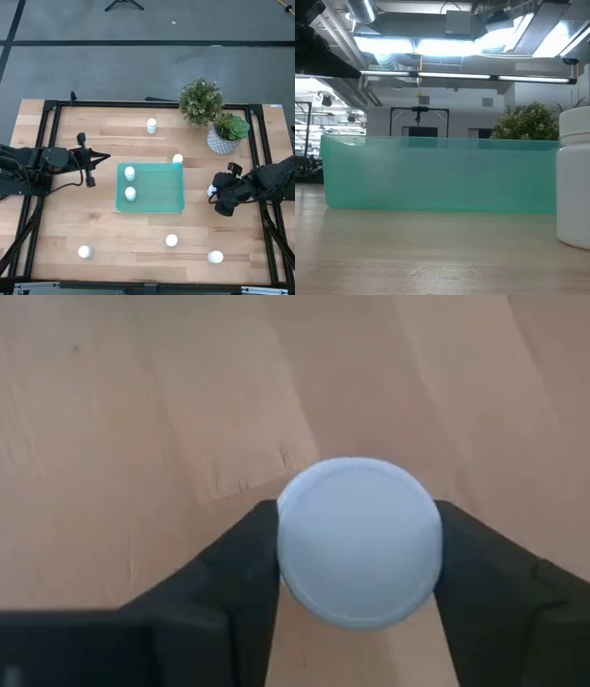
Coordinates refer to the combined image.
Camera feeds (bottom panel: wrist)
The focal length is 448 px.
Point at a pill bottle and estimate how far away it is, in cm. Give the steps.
Position in the image: (358, 541)
Endpoints: (359, 458), (359, 629)
Size in pixels = 629 − 458 = 171 px
True size ≈ 3.5 cm
Depth = focal length × true size ÷ size in pixels = 448 × 3.5 ÷ 171 = 9.2 cm
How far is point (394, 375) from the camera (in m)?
0.17
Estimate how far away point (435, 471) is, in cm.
16.6
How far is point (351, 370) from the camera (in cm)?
16.9
